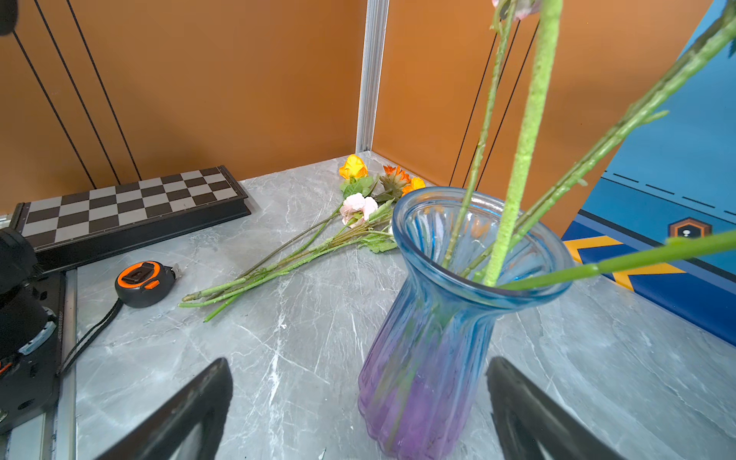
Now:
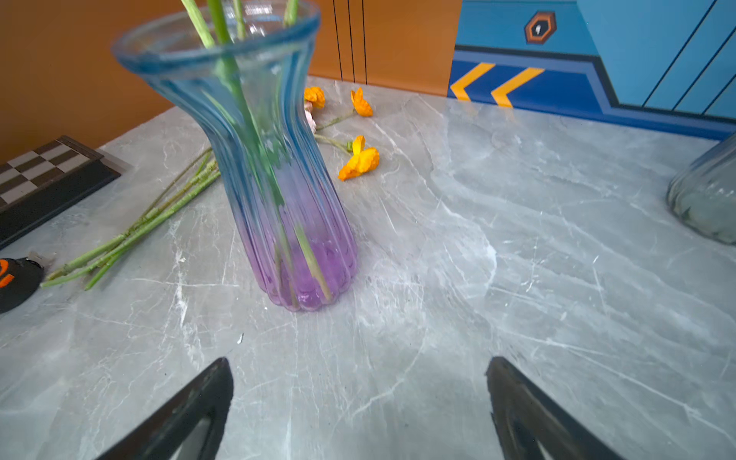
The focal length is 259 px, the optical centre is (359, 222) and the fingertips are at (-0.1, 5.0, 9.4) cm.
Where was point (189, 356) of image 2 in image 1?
[271, 447]
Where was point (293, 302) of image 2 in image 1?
[390, 446]
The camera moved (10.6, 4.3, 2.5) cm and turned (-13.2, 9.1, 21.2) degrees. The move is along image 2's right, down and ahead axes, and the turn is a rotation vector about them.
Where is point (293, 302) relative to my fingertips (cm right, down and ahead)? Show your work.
In image 1: (390, 446)
Lens distortion: small
With the camera's turn undone = (390, 446) rotated by (13.2, -9.1, -21.2) degrees = (404, 341)
Disparity in x = 404 - 293 = 111 px
Pixels from centre = 404 - 359 = 45 px
Depth = (focal length * move right - pixels from centre * move ahead) / disparity = (259 * 10.6 - 45 * 2.5) / 111 = (2745.4 - 112.5) / 111 = 2632.9 / 111 = 23.7 cm
Right of the camera: about -6.1 cm
Down from the camera: about 7.0 cm
Offset = (right, down, depth) - fingertips = (-6.1, 7.0, 23.7) - (-0.1, 5.0, 9.4) = (-6.0, 2.0, 14.3) cm
If I closed now, would that point be between the fingertips? no
